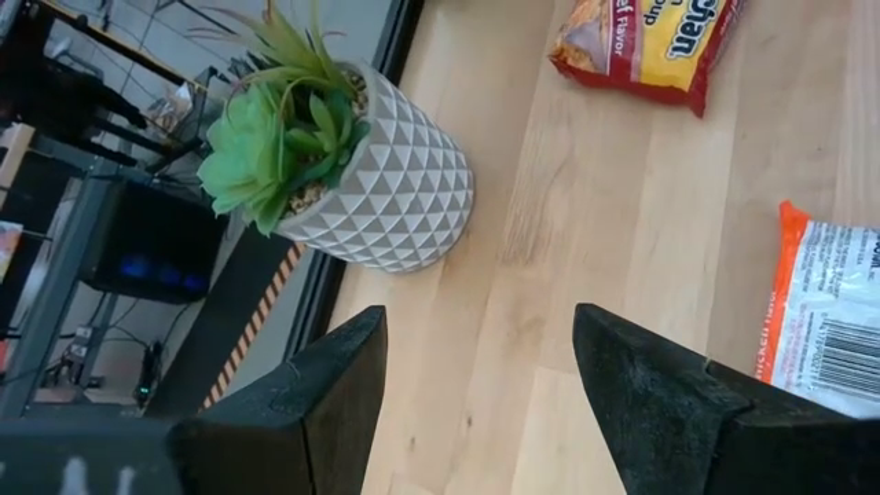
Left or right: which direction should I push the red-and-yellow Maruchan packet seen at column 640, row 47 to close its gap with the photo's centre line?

Left

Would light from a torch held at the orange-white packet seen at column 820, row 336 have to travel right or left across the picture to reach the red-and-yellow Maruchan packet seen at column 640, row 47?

Left

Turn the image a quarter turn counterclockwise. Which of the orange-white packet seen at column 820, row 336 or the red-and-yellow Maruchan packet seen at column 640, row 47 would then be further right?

The orange-white packet

